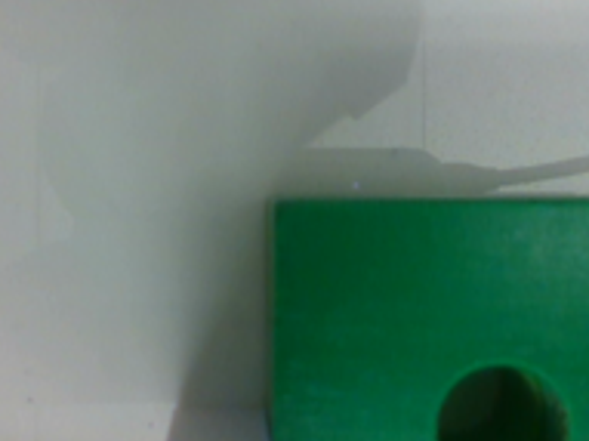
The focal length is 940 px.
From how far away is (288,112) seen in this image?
15.0 centimetres

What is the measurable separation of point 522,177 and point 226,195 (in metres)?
0.05

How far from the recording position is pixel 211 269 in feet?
0.49

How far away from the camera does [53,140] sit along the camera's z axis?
0.484 feet

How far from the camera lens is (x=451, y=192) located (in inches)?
6.00

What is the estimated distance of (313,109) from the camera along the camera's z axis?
15.0 centimetres

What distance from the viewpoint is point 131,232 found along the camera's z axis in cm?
14.9

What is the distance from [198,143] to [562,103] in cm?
5.8

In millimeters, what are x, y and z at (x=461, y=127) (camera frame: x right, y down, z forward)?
(26, -15, 152)

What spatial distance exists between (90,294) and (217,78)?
0.04 metres

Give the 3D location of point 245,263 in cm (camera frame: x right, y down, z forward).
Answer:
(-0.8, 0.7, 15.1)

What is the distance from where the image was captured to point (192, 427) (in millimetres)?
150

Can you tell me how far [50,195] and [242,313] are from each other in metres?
0.04

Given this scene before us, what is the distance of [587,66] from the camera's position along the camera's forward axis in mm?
153

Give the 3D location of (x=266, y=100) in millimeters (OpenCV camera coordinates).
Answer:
(-4, -19, 149)

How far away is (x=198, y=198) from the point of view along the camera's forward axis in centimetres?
15.0

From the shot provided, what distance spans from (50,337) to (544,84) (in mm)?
88

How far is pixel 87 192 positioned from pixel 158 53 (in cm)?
2.5
